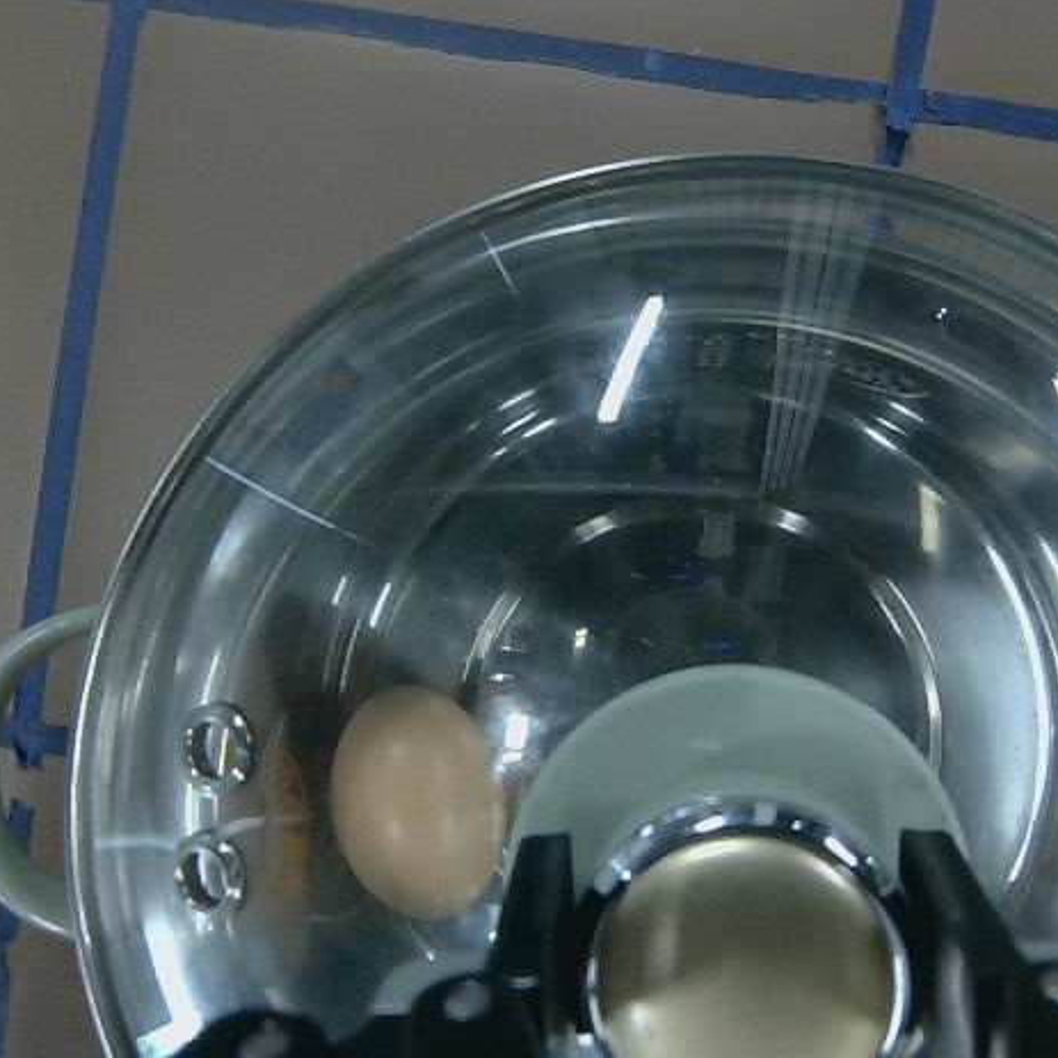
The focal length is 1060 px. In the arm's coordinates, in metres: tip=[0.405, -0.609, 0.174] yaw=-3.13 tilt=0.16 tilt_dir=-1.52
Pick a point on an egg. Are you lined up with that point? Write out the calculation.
Egg: at (417, 805)
Where the gripper would land: (731, 892)
Gap right in the image ≈ -0.066 m
Gap up in the image ≈ -0.003 m
Image right, in the arm's axes = (cos(yaw), sin(yaw)) = (cos(-3.13), sin(-3.13)) = (-1.000, -0.012)
Image up, in the arm's axes = (-sin(yaw), cos(yaw)) = (0.012, -1.000)
Move = gap right × image right + gap up × image up = -0.066 × (-1.000, -0.012) + (-0.003) × (0.012, -1.000) = (0.066, 0.004) m
New position = tip + move = (0.405, -0.609) + (0.066, 0.004) = (0.471, -0.605) m
Length of the move = √(0.066² + 0.004²) = 0.066 m
Lined up (within 0.02 m)? 0.066 ≥ 0.02, so no
